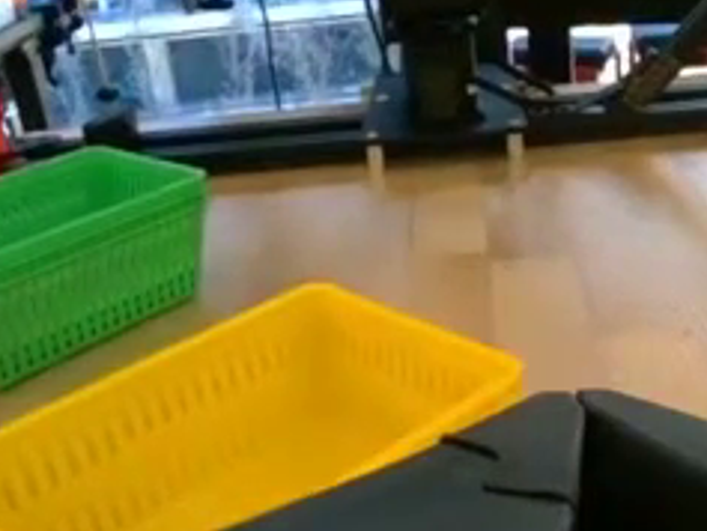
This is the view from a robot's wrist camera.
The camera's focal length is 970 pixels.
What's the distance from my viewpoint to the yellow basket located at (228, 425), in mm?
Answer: 376 millimeters
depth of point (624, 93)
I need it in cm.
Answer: 73.8 centimeters
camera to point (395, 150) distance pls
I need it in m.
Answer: 0.757 meters
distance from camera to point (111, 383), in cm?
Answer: 34.7 centimeters
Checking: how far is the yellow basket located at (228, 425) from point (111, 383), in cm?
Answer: 5.0 centimeters
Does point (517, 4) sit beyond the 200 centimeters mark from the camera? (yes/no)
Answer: no
